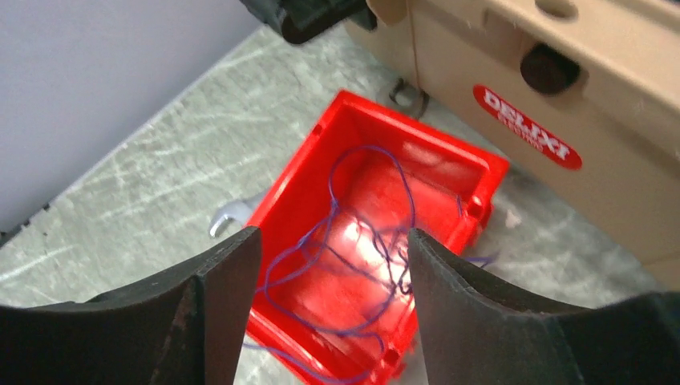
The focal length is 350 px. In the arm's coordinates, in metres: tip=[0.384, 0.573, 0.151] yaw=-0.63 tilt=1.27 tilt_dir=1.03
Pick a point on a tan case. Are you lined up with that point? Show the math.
Tan case: at (456, 44)
Where the gripper would land, going straight down: (385, 278)
Error right in the picture ≈ 0.064 m
Error up in the picture ≈ 0.117 m
Picture right, in the arm's axes = (cos(yaw), sin(yaw)) = (cos(-0.63), sin(-0.63)) = (0.808, -0.589)
Picture up, in the arm's axes = (-sin(yaw), cos(yaw)) = (0.589, 0.808)
Move = error right * picture right + error up * picture up = 0.064 * (0.808, -0.589) + 0.117 * (0.589, 0.808) = (0.121, 0.057) m
New position = tip + move = (0.384, 0.573) + (0.121, 0.057) = (0.505, 0.630) m
Distance to move = sqrt(0.121^2 + 0.057^2) = 0.134 m
Lined up (within 0.02 m)? 0.134 >= 0.02, so no
